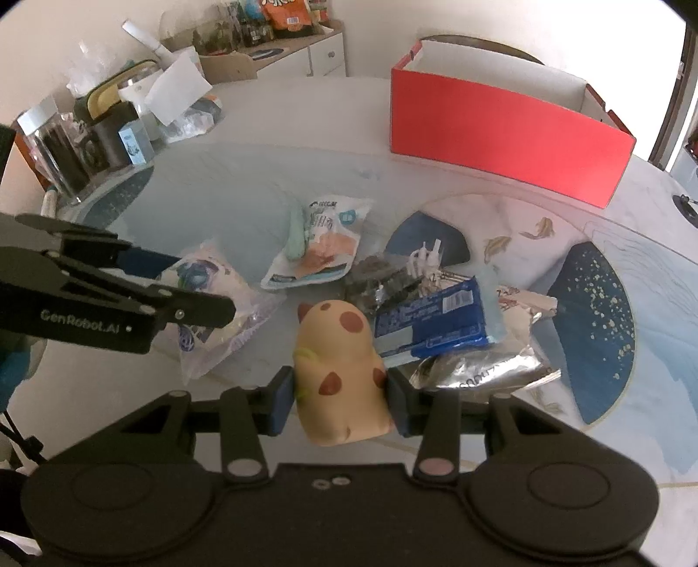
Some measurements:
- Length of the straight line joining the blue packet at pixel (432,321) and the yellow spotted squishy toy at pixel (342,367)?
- 74mm
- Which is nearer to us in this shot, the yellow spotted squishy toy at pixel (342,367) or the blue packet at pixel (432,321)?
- The yellow spotted squishy toy
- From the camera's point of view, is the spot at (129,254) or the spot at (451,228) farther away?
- The spot at (451,228)
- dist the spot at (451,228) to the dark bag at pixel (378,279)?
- 112mm
